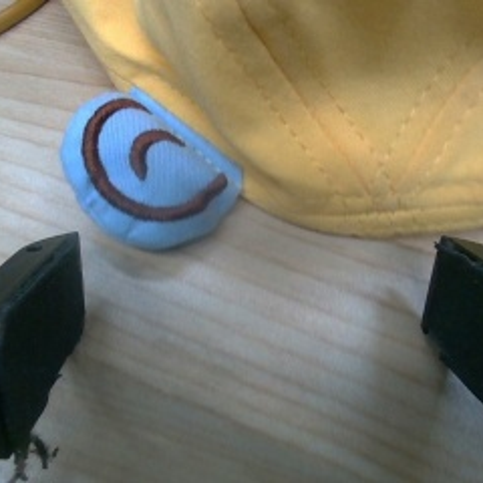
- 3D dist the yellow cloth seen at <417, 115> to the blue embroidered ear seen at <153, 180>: 5.8 cm
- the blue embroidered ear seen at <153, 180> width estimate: 4.3 cm
